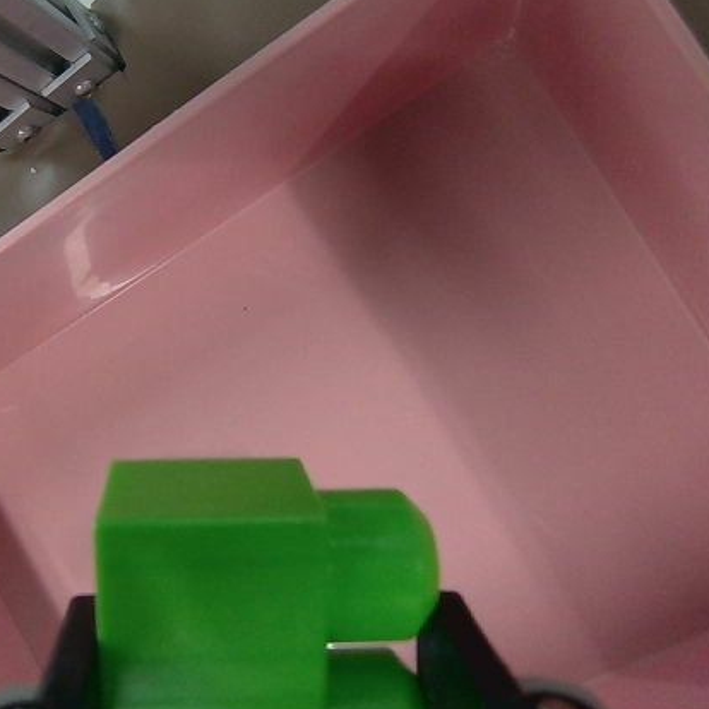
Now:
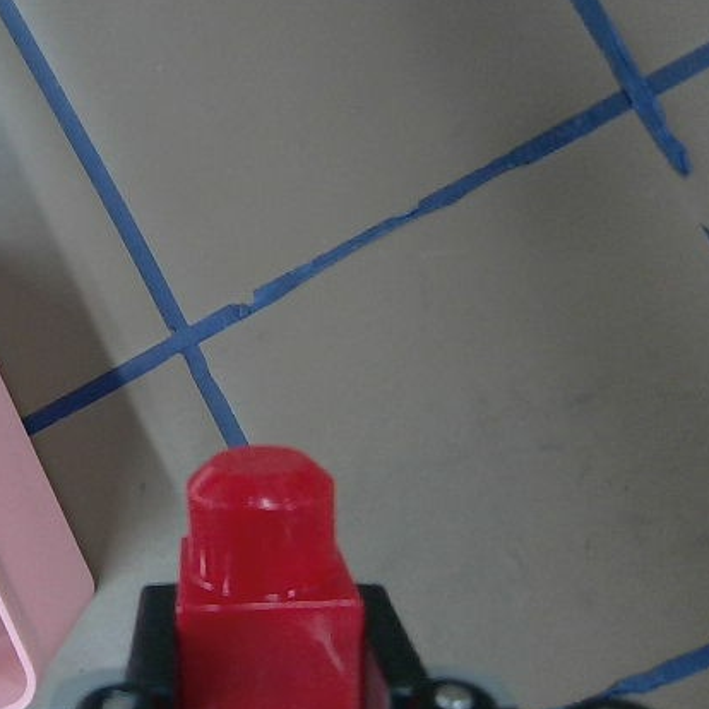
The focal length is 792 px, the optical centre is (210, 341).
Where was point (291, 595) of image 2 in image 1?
moved
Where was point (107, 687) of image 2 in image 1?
on the gripper
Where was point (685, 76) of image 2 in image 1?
out of view
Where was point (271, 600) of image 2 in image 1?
moved
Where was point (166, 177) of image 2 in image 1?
out of view
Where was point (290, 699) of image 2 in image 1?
moved
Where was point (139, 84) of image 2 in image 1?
out of view
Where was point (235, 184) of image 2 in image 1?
out of view
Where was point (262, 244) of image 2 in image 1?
out of view
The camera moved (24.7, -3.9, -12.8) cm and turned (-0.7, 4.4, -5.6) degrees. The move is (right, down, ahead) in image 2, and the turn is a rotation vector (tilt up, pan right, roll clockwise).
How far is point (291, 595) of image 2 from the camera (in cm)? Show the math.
Same point in image 1: it moved, so can't triangulate
Depth by eye ≈ 13.2 cm
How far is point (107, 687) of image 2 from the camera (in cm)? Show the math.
Same point in image 1: it moves with the camera, so can't triangulate
Depth by eye ≈ 11.6 cm
